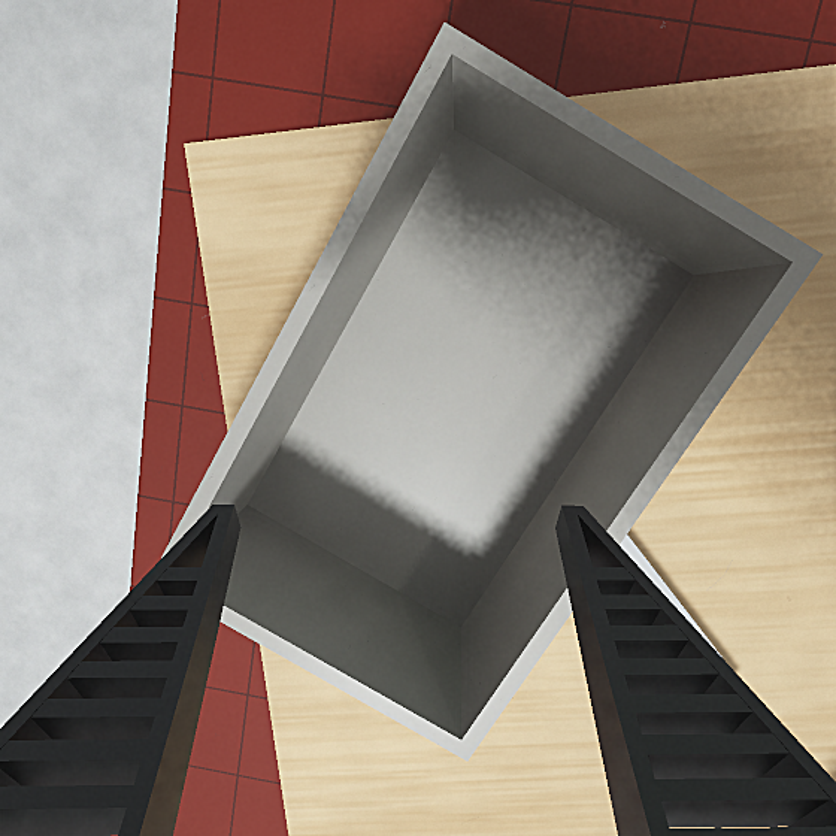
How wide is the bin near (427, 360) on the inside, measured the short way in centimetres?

12 cm

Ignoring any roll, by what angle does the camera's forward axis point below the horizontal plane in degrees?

79 deg

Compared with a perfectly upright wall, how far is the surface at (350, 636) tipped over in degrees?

0 deg

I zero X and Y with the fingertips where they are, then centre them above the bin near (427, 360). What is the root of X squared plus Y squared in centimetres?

1 cm

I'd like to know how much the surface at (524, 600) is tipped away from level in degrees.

90 deg

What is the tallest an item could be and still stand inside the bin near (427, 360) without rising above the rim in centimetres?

8 cm

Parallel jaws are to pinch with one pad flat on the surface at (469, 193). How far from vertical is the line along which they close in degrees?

0 deg

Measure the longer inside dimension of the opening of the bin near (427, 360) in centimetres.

19 cm

